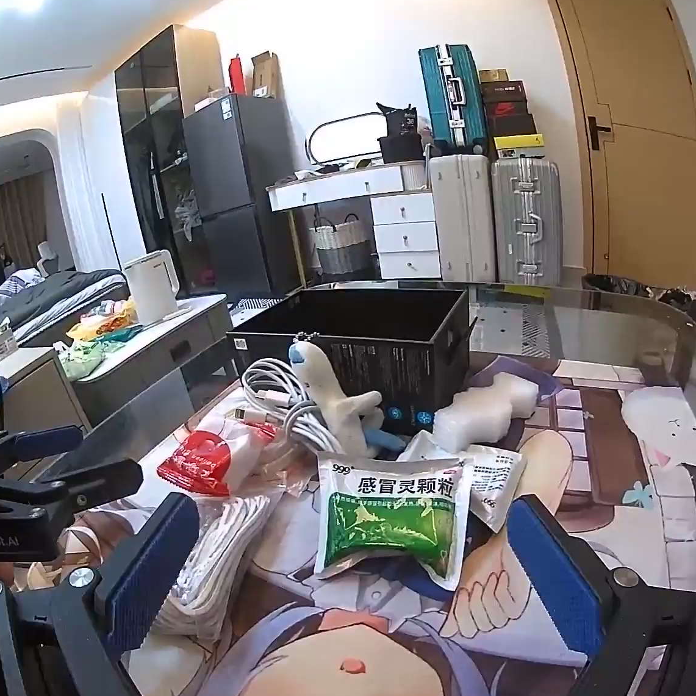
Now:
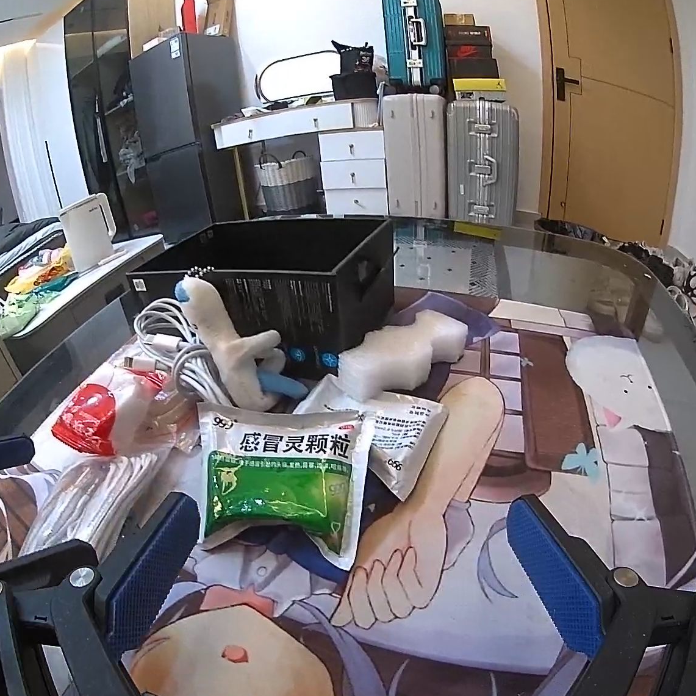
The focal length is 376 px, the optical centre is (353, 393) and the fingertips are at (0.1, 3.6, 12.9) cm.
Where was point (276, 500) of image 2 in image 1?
[393, 533]
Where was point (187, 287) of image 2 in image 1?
[301, 350]
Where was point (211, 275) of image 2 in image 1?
[318, 340]
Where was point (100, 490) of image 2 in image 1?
[217, 527]
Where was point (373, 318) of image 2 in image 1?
[456, 380]
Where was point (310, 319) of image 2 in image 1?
[409, 382]
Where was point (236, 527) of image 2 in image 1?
[353, 558]
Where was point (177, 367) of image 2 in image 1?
[290, 420]
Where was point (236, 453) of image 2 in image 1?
[355, 495]
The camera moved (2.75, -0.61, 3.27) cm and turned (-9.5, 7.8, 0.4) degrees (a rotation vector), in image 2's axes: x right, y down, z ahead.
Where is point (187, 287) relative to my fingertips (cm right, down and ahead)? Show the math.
Same point in image 1: (301, 350)
Lens distortion: too large to triangulate
Depth by eye: about 18.6 cm
Right of the camera: about -9.1 cm
Down from the camera: about -5.8 cm
From the fingertips = (right, down, depth) - fingertips = (-9.1, -5.8, 18.6) - (0.1, 3.6, 12.9) = (-9.2, -9.4, 5.7) cm
Would closing now pinch that exact spot? no
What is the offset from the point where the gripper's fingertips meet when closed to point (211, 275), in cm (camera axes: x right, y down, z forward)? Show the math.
Same point in image 1: (318, 340)
Lens distortion: too large to triangulate
Depth by eye: about 21.0 cm
Right of the camera: about -8.7 cm
Down from the camera: about -7.3 cm
From the fingertips = (right, down, depth) - fingertips = (-8.7, -7.3, 21.0) - (0.1, 3.6, 12.9) = (-8.8, -10.9, 8.1) cm
Would closing now pinch that exact spot? no
